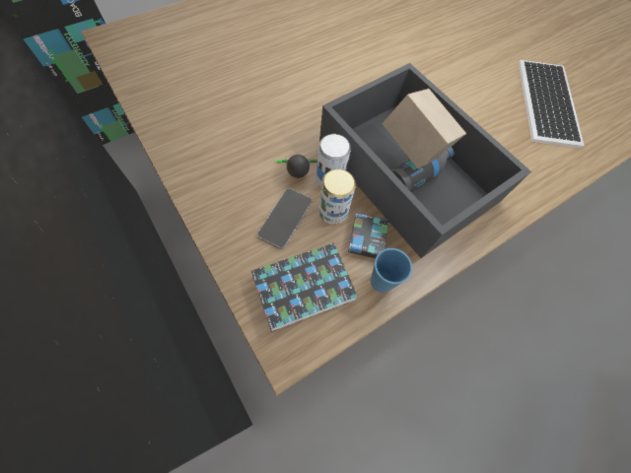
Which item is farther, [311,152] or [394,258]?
[311,152]

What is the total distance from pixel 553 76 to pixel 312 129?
0.725 m

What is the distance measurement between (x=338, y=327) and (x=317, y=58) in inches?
30.07

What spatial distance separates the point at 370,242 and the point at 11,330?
1.925 ft

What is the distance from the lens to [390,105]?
92.8 cm

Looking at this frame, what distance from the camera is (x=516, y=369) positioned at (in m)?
1.395

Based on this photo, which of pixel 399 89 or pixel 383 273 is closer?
pixel 383 273

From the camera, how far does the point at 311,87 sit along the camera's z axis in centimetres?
96.1

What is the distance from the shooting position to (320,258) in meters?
0.717

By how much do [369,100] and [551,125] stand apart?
19.72 inches

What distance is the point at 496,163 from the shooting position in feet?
2.529

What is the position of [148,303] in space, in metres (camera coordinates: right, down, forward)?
(-0.355, 0.141, 0.746)

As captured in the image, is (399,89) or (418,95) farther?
(399,89)

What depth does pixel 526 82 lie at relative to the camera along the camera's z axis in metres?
0.995

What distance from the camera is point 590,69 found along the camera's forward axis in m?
1.054

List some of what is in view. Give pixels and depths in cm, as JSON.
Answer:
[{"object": "keyboard", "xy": [549, 104], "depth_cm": 95.7}, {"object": "phone", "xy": [284, 219], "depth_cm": 77.4}, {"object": "ball", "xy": [298, 166], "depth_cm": 78.7}, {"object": "can", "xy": [336, 196], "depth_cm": 67.6}]

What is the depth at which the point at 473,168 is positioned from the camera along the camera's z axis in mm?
832

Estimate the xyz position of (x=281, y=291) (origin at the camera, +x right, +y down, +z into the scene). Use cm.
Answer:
(-6.6, 10.7, 68.4)
